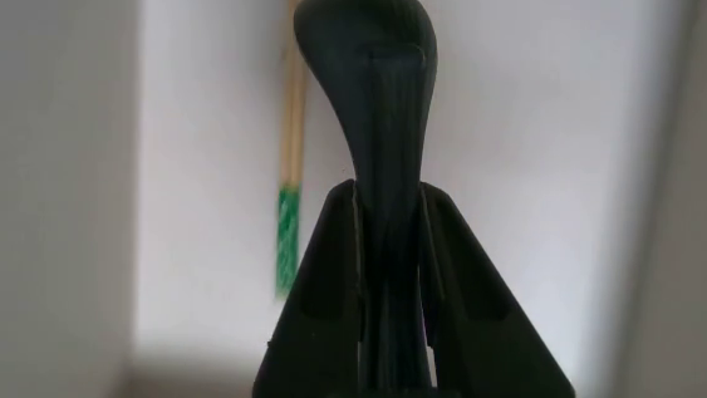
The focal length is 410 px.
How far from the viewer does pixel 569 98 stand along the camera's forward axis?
0.832ft

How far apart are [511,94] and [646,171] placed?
9.8 centimetres

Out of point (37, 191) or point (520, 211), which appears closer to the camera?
point (37, 191)

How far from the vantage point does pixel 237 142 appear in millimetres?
256

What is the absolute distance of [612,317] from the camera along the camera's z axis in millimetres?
262

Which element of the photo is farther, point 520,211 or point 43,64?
point 520,211

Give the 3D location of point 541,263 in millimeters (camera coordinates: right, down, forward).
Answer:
(122, 42, 263)

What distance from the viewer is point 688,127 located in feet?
0.75

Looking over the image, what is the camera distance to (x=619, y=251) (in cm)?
25.9

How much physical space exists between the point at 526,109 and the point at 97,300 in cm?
28.2

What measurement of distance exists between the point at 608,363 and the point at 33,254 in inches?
13.12

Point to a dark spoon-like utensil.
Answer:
(372, 82)

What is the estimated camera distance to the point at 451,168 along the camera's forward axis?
0.858 ft

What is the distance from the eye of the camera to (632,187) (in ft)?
0.84

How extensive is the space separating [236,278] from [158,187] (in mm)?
76

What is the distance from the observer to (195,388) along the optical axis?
280 mm

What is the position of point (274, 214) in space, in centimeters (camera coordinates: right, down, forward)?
(-5.1, 1.0, 26.4)
